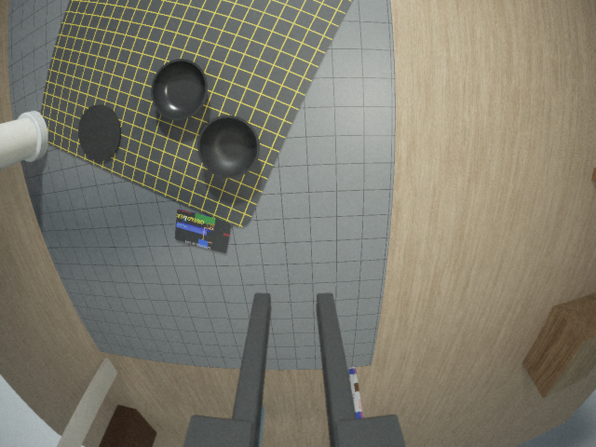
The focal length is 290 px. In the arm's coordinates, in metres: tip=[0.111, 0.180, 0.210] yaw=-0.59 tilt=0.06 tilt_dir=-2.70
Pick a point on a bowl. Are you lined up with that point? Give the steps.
Bowl: pixel (228, 146)
Where the gripper would land: (300, 163)
Offset right in the picture: about -0.094 m
Offset up in the picture: about 0.025 m
Picture right, in the arm's axes = (cos(yaw), sin(yaw)) = (cos(-0.59), sin(-0.59)) = (0.831, -0.556)
Picture up, in the arm's axes = (-sin(yaw), cos(yaw)) = (0.556, 0.831)
Move = offset right * picture right + offset up * picture up = -0.094 * (0.831, -0.556) + 0.025 * (0.556, 0.831) = (-0.064, 0.073) m
Goal = tip + move = (0.111, 0.180) + (-0.064, 0.073) = (0.047, 0.253) m
Length of the move = sqrt((-0.064)^2 + 0.073^2) = 0.097 m
Lined up (within 0.02 m)? 0.097 >= 0.02, so no
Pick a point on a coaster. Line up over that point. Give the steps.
Coaster: pixel (100, 132)
Where the gripper would land: (300, 163)
Offset right in the picture: about -0.300 m
Offset up in the picture: about 0.062 m
Picture right, in the arm's axes = (cos(yaw), sin(yaw)) = (cos(-0.59), sin(-0.59)) = (0.831, -0.556)
Picture up, in the arm's axes = (-sin(yaw), cos(yaw)) = (0.556, 0.831)
Move = offset right * picture right + offset up * picture up = -0.300 * (0.831, -0.556) + 0.062 * (0.556, 0.831) = (-0.215, 0.218) m
Goal = tip + move = (0.111, 0.180) + (-0.215, 0.218) = (-0.104, 0.398) m
Length of the move = sqrt((-0.215)^2 + 0.218^2) = 0.306 m
Lined up to begin with (within 0.02 m)? 0.306 >= 0.02, so no
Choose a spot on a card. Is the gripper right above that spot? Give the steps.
Card: pixel (202, 230)
Where the gripper would land: (300, 163)
Offset right in the picture: about -0.145 m
Offset up in the picture: about -0.098 m
Picture right, in the arm's axes = (cos(yaw), sin(yaw)) = (cos(-0.59), sin(-0.59)) = (0.831, -0.556)
Picture up, in the arm's axes = (-sin(yaw), cos(yaw)) = (0.556, 0.831)
Move = offset right * picture right + offset up * picture up = -0.145 * (0.831, -0.556) + (-0.098) * (0.556, 0.831) = (-0.175, -0.001) m
Goal = tip + move = (0.111, 0.180) + (-0.175, -0.001) = (-0.064, 0.179) m
Length of the move = sqrt((-0.175)^2 + (-0.001)^2) = 0.175 m
Lined up (within 0.02 m)? 0.175 >= 0.02, so no
